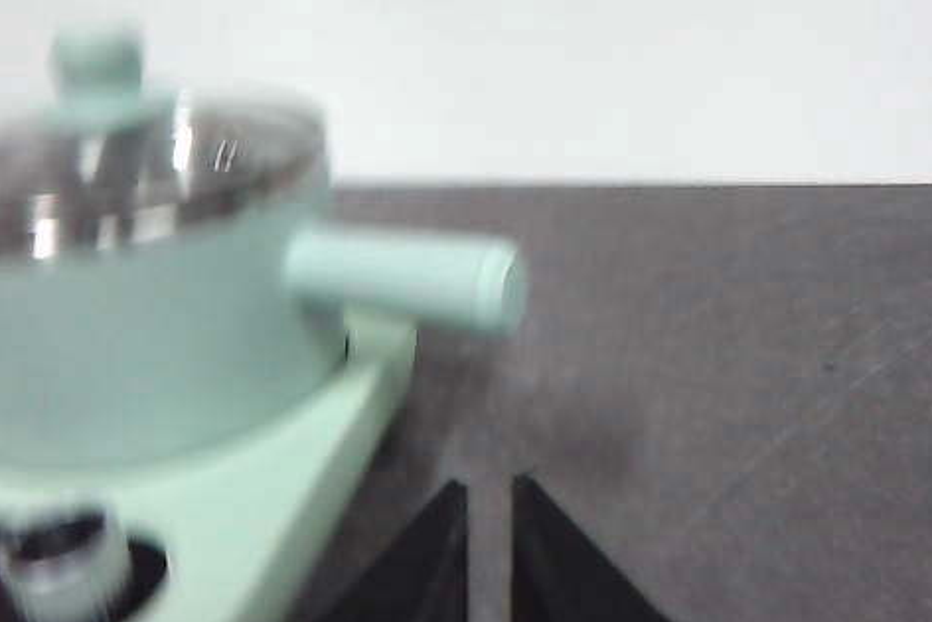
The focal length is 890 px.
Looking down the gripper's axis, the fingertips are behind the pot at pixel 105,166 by 8.6 in.
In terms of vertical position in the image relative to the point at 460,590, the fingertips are further up.
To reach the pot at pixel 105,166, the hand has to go left.
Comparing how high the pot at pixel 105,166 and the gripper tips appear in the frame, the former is higher.
